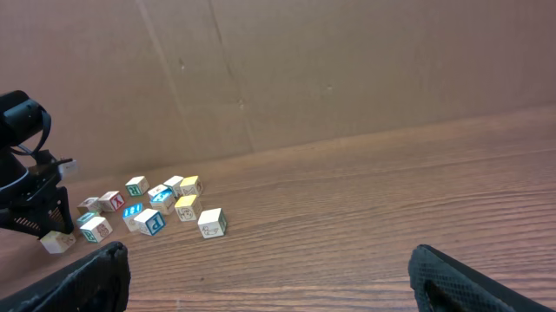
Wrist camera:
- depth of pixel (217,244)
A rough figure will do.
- 16in
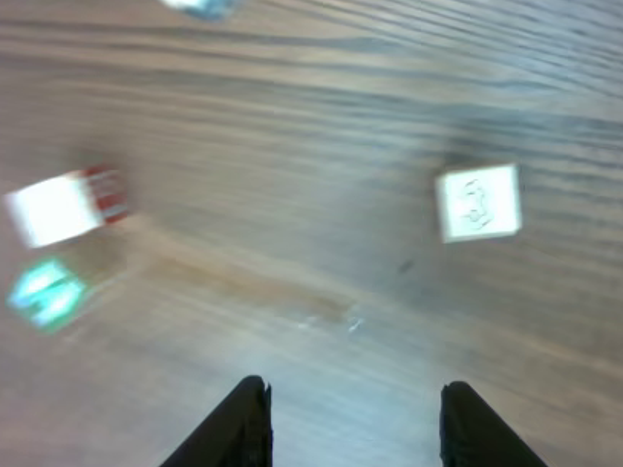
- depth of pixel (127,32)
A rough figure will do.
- 10in
